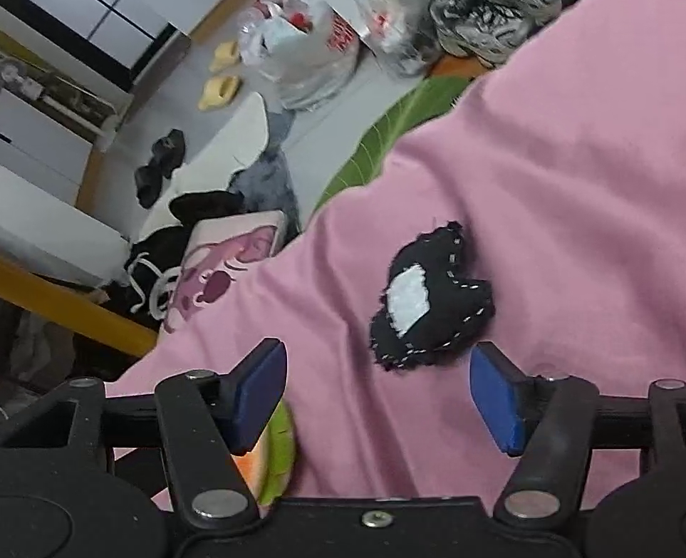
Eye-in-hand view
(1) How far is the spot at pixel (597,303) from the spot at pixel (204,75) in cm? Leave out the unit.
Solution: 209.7
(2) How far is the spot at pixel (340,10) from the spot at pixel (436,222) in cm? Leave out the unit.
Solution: 101.0
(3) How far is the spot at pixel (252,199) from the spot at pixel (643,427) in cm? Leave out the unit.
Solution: 123.4
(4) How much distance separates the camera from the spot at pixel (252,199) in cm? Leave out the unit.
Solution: 126.5
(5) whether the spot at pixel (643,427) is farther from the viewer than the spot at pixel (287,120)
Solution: No
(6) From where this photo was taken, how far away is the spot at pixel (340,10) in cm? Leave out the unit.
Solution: 106.6
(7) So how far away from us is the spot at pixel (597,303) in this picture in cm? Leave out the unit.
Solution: 16.0
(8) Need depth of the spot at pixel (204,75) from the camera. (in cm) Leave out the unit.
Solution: 198.0
